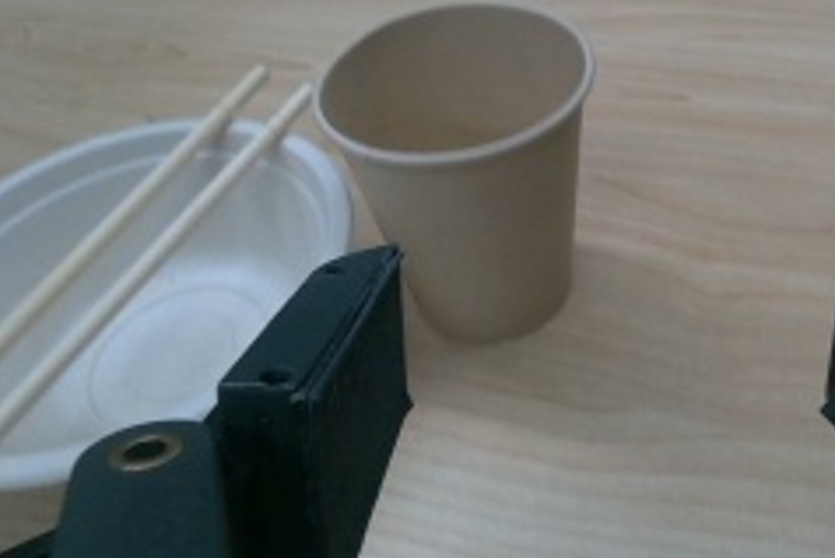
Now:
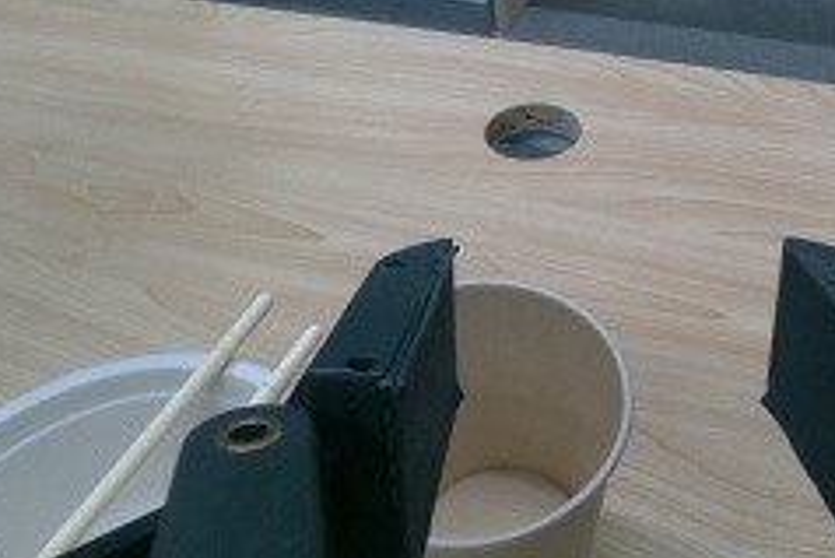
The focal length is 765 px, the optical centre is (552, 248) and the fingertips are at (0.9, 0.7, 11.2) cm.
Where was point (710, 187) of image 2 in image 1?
[675, 4]
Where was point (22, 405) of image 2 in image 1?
[15, 180]
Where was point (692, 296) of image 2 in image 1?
[661, 85]
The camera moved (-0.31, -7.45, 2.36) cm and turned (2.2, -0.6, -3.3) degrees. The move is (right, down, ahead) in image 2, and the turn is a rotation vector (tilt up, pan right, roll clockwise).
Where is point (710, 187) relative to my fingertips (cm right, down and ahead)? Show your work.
Same point in image 1: (675, 4)
Lens distortion: small
Corrected for the turn = (675, 4) rotated by (-2.2, 0.6, 3.3) degrees = (695, 43)
Parallax in y = 43 − 187 = -144 px
Pixels from centre = 43 − 248 = -205 px
Depth = (focal length × move down − pixels from centre × move ahead) / parallax = (765 × (-7.45) − (-205) × 2.36) / (-144) = (-5699.25 − (-483.8)) / (-144) = -5215.45 / (-144) = 36.2 cm
Right of the camera = (x − centre x) × depth / focal length = (710 − 552) × 36.2 / 765 = 7.5 cm
Down from the camera = (y − centre y) × depth / focal length = (187 − 248) × 36.2 / 765 = -2.9 cm
From the fingertips = (right, down, depth) − fingertips = (7.5, -2.9, 36.2) − (0.9, 0.7, 11.2) = (6.6, -3.6, 25.0) cm
If I closed now, would that point be between the fingertips? no
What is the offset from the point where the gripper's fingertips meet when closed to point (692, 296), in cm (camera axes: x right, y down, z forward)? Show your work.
Same point in image 1: (661, 85)
Lens distortion: small
Corrected for the turn = (661, 85) rotated by (-2.2, 0.6, 3.3) degrees = (677, 122)
Parallax in y = 122 − 296 = -174 px
Pixels from centre = 122 − 248 = -126 px
Depth = (focal length × move down − pixels from centre × move ahead) / parallax = (765 × (-7.45) − (-126) × 2.36) / (-174) = (-5699.25 − (-297.36)) / (-174) = -5401.89 / (-174) = 31.0 cm
Right of the camera = (x − centre x) × depth / focal length = (692 − 552) × 31.0 / 765 = 5.7 cm
Down from the camera = (y − centre y) × depth / focal length = (296 − 248) × 31.0 / 765 = 1.9 cm
From the fingertips = (right, down, depth) − fingertips = (5.7, 1.9, 31.0) − (0.9, 0.7, 11.2) = (4.8, 1.2, 19.8) cm
If I closed now, would that point be between the fingertips? no
